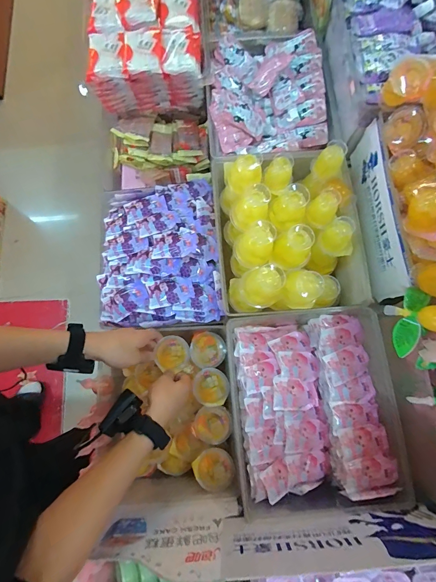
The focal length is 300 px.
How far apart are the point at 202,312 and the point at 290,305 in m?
0.16

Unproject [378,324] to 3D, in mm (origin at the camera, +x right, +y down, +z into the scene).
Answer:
(280, 58, 531)

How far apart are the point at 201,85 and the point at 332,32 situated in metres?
0.28

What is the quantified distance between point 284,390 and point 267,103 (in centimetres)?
57.5

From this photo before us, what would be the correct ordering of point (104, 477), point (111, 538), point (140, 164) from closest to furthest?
point (104, 477)
point (111, 538)
point (140, 164)

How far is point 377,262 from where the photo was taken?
20.88 inches

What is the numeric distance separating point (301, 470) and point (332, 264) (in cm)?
36.4

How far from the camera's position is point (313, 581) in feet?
1.35

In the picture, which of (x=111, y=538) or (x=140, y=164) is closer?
(x=111, y=538)

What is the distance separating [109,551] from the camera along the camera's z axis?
0.43 metres

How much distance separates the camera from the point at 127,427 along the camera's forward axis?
460 millimetres

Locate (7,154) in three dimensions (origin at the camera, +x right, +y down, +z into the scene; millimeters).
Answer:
(-1199, -775, 1732)

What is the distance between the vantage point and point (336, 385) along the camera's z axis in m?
0.50

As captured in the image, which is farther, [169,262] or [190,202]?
[190,202]

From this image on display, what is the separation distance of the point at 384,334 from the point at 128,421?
0.45m

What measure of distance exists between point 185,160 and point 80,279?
1157mm

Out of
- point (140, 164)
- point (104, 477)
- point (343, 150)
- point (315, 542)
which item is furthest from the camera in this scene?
point (140, 164)

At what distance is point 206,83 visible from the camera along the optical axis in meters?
0.62

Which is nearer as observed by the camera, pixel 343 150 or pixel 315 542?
pixel 315 542

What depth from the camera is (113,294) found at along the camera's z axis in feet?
1.88

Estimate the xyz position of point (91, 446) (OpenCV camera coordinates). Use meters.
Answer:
(-0.224, 0.275, 0.539)

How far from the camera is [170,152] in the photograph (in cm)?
73.1

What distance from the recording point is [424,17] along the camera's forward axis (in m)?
0.52
